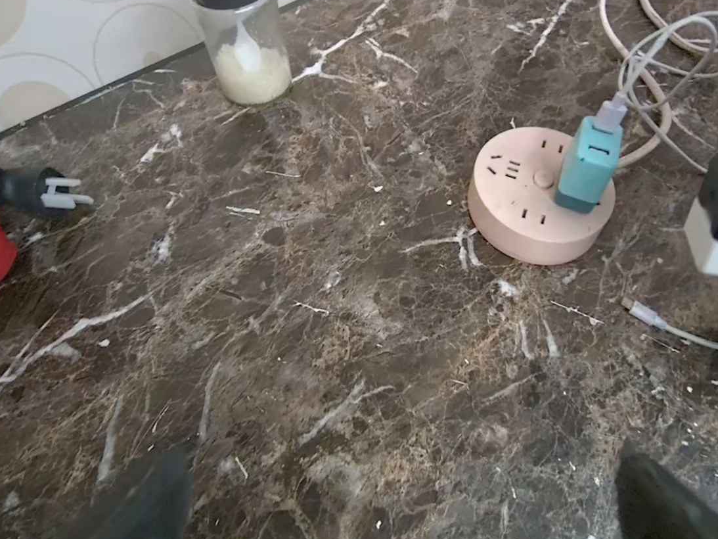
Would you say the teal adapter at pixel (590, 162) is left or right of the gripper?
I'm going with right.
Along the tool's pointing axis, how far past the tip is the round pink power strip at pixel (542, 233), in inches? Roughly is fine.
8 in or so.
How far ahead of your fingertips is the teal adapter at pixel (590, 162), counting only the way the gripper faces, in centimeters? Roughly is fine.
I'd say 19 cm.
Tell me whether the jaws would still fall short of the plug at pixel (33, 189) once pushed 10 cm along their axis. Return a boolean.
True
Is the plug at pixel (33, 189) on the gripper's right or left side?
For the plug at pixel (33, 189), it's left.
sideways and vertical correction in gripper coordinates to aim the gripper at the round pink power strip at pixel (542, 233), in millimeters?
Aligning the claw with the round pink power strip at pixel (542, 233) in the end effector's frame takes 95 mm right and 50 mm down.
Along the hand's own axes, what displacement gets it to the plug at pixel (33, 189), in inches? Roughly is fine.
The fingertips will meet the plug at pixel (33, 189) after a gripper-frame move of 10 in left, 1 in down and 8 in forward.
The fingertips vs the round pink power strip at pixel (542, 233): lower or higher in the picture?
The fingertips are lower in the picture.
